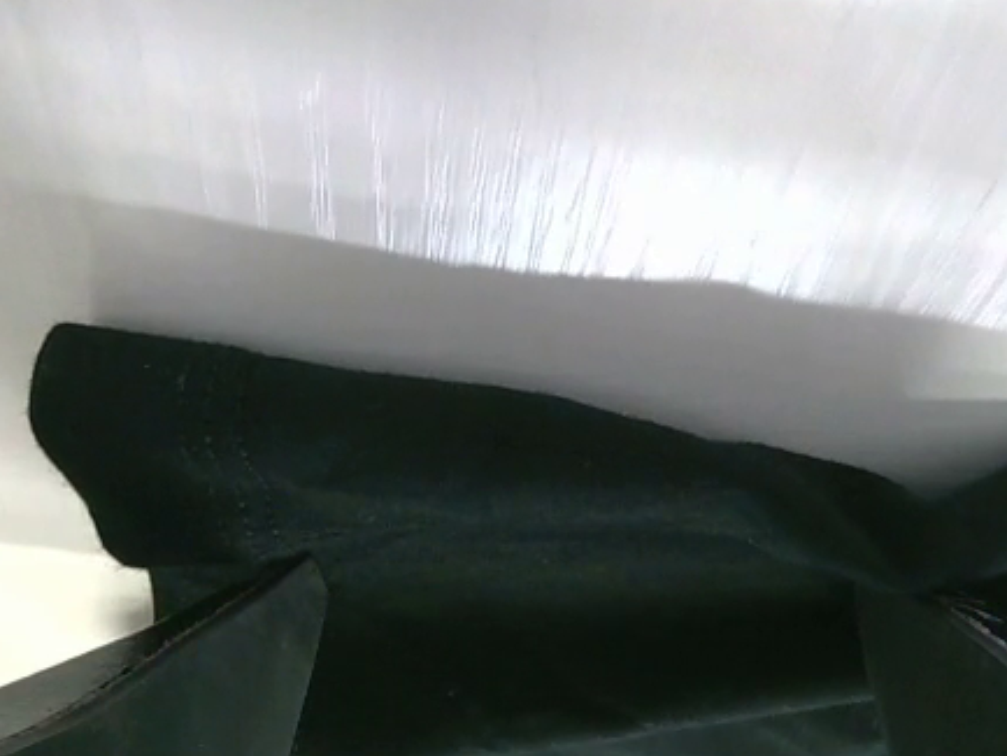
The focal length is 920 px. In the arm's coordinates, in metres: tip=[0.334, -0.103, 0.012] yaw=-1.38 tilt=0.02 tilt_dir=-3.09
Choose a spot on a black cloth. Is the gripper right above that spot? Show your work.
Black cloth: pixel (591, 738)
Spot straight below the gripper: (584, 573)
Offset right in the picture ≈ 0.001 m
Offset up in the picture ≈ -0.027 m
Picture right, in the arm's axes = (cos(yaw), sin(yaw)) = (cos(-1.38), sin(-1.38)) = (0.190, -0.982)
Picture up, in the arm's axes = (-sin(yaw), cos(yaw)) = (0.982, 0.190)
Move = offset right · picture right + offset up · picture up = 0.001 · (0.190, -0.982) + (-0.027) · (0.982, 0.190) = (-0.026, -0.006) m
Target = tip + move = (0.334, -0.103) + (-0.026, -0.006) = (0.308, -0.109) m
Distance to move = √((-0.026)² + (-0.006)²) = 0.027 m
Lined up (within 0.02 m)? 0.027 ≥ 0.02, so no
